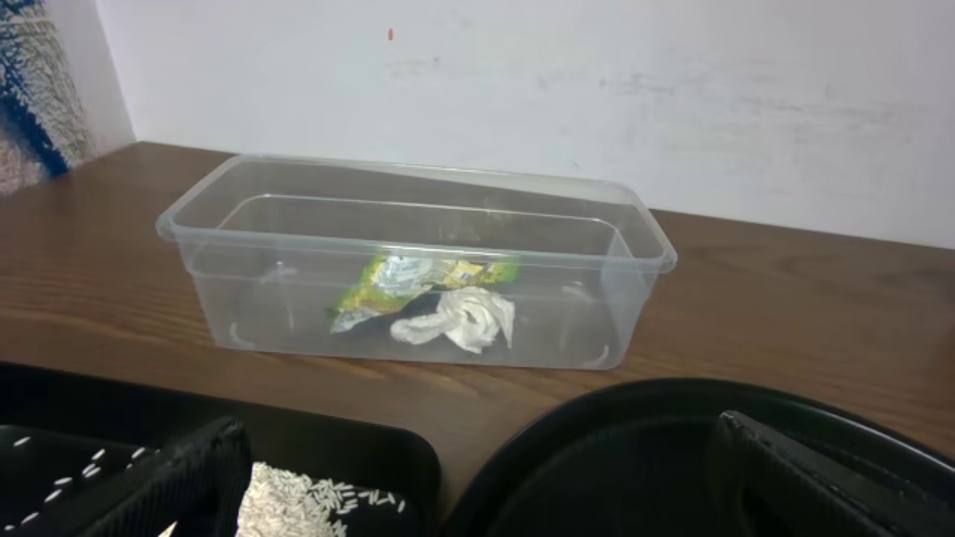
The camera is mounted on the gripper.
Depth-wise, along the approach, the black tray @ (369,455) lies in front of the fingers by 11.3cm.
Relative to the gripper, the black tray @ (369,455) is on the left.
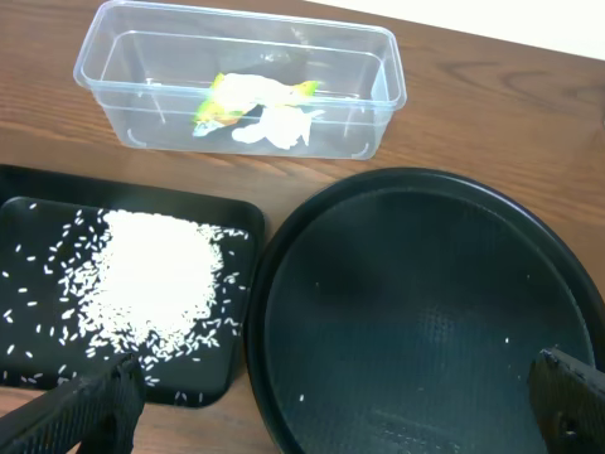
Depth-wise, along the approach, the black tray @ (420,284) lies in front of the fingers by 28.3cm.
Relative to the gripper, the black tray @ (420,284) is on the right.
